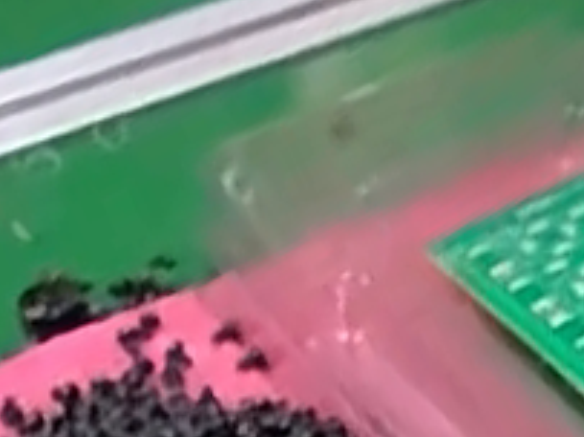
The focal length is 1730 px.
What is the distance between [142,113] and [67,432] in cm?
14.2

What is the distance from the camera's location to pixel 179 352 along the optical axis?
1.273ft

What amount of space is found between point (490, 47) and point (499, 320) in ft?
0.43

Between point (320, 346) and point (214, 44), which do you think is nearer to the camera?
point (320, 346)

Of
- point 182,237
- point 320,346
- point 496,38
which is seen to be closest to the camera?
point 320,346

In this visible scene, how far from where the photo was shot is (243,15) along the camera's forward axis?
0.52 meters

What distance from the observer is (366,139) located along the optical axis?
17.71 inches

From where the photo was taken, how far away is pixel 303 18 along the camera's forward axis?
51.8 cm

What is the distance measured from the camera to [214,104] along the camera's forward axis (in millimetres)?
485

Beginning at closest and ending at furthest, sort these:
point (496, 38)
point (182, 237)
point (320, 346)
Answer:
point (320, 346)
point (182, 237)
point (496, 38)

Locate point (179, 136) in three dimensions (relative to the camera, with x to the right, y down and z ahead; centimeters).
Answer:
(-3.0, -2.2, 46.9)

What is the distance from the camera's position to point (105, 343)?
39.3 cm

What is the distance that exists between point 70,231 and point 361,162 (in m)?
0.07

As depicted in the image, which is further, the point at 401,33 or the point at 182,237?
the point at 401,33

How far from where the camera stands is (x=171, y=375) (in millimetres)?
383

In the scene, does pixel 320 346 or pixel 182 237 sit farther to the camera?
pixel 182 237

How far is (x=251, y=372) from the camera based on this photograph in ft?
1.26

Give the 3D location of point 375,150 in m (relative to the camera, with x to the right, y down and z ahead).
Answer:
(0.021, -0.017, 0.445)

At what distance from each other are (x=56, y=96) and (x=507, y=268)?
6.95 inches

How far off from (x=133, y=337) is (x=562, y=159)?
10.9cm

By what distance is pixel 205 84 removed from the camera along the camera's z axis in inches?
19.61

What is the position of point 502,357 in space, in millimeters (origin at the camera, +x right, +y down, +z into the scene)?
(43, 29, 356)

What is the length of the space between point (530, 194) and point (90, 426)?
0.378ft
